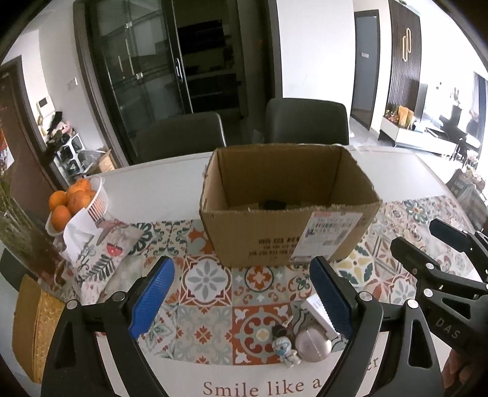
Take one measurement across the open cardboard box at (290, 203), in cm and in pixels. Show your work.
Real span ~ 20.1 cm
Edges: (286, 143), (294, 262)
Span in the image = sqrt((294 - 286)**2 + (262 - 143)**2) = 119 px
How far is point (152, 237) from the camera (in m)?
0.389
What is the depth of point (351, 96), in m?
1.145
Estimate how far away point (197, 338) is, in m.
0.239
